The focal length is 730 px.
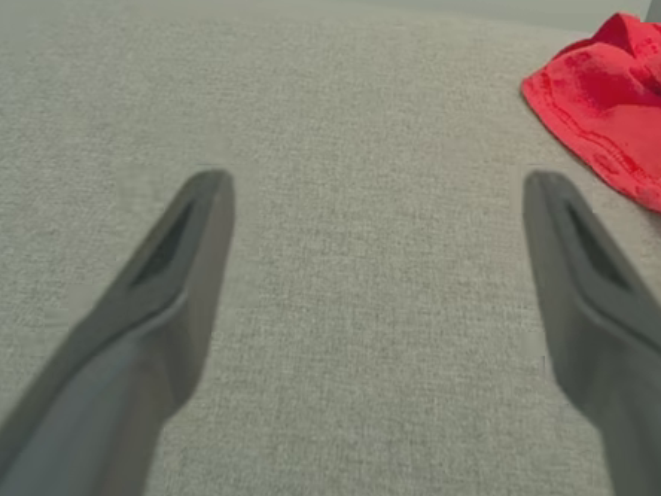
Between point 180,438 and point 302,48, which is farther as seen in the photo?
point 302,48

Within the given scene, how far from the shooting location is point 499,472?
238mm

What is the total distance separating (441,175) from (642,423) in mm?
270

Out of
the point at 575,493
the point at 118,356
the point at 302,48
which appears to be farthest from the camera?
the point at 302,48

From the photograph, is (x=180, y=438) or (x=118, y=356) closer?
(x=118, y=356)

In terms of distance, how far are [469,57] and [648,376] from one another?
0.395m

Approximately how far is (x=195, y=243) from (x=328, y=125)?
279mm

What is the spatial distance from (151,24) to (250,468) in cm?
31.5

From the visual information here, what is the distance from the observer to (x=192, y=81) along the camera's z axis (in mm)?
392

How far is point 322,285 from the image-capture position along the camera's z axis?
28.4 cm

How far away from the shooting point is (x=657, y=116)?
353 mm

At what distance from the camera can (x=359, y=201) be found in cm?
32.0

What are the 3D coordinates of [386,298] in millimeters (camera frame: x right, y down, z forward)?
(21, 19, 282)

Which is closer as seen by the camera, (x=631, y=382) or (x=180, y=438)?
(x=631, y=382)

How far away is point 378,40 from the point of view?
452 millimetres

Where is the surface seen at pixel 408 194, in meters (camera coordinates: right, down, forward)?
(0.035, -0.025, 0.327)

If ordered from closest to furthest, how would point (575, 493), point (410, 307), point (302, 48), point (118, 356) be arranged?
point (118, 356) → point (575, 493) → point (410, 307) → point (302, 48)

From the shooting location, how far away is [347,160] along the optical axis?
1.126ft

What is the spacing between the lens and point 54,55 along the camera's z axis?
41.2 cm

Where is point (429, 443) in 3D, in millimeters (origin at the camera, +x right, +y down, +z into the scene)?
(32, 62, 243)

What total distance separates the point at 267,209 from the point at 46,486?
0.250m

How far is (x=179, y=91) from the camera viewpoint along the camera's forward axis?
383mm
